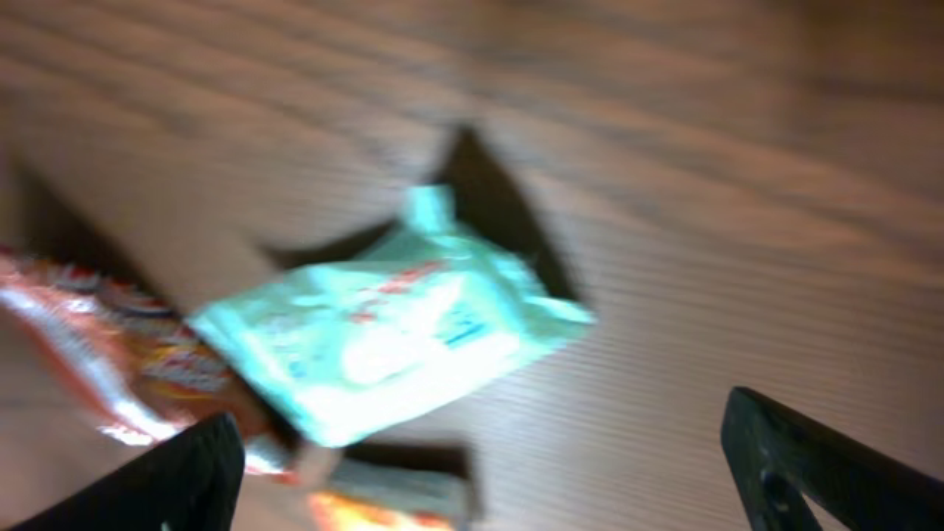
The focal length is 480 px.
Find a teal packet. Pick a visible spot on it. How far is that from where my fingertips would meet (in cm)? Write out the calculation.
Where the fingertips would meet: at (466, 439), depth ≈ 9.5 cm
Teal packet: at (369, 338), depth ≈ 16.7 cm
Ahead = object depth − fingertip depth = 16.7 − 9.5 = 7.2 cm
Right of the fingertips ≈ -3.4 cm
Down from the fingertips ≈ -0.9 cm
Straight-line distance = √(ahead² + right² + down²) = √(7.2² + (-3.4)² + (-0.9)²) = 8.0 cm
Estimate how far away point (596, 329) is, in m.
0.184
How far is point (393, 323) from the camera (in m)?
0.165
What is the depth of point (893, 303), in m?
0.156
